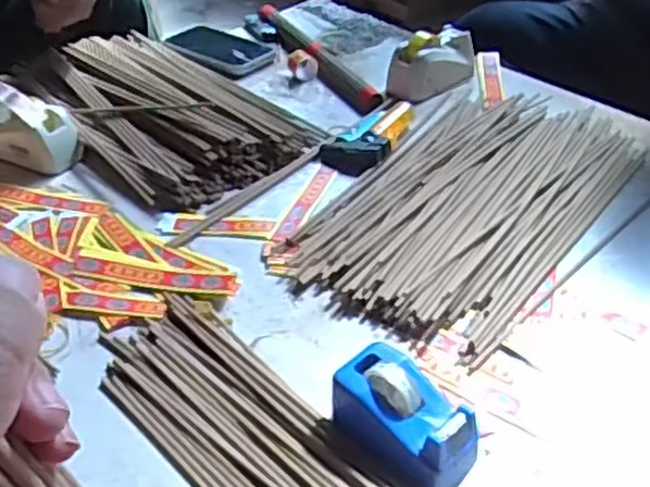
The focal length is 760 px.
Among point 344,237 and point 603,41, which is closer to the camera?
point 344,237

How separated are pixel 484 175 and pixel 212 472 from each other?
406 mm

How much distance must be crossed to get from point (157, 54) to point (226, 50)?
0.089m

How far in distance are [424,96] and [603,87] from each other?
46.7 centimetres

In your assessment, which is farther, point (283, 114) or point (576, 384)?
point (283, 114)

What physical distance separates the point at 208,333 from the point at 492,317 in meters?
0.230

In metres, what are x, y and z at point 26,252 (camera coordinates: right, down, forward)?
(-0.272, 0.009, 0.697)

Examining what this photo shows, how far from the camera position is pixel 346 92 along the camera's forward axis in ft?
3.062

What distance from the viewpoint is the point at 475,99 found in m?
0.888

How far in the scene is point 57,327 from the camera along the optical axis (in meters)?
0.625

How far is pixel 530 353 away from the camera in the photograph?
0.588m

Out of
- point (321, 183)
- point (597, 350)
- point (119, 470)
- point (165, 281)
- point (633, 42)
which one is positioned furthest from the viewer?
point (633, 42)

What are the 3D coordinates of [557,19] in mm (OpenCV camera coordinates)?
(330, -319, 1074)

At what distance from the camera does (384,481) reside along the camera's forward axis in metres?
0.486

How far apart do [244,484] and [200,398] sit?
0.082 m

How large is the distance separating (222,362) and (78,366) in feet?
0.365

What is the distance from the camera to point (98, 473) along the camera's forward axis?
0.507 meters

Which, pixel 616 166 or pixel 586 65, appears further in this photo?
pixel 586 65

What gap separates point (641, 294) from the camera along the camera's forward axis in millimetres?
632

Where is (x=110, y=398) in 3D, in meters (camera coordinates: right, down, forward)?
(-0.159, 0.115, 0.563)

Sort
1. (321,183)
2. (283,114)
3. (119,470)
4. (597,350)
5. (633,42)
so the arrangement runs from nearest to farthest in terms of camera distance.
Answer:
(119,470) → (597,350) → (321,183) → (283,114) → (633,42)

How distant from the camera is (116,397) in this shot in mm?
563

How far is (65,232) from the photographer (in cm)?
72.2
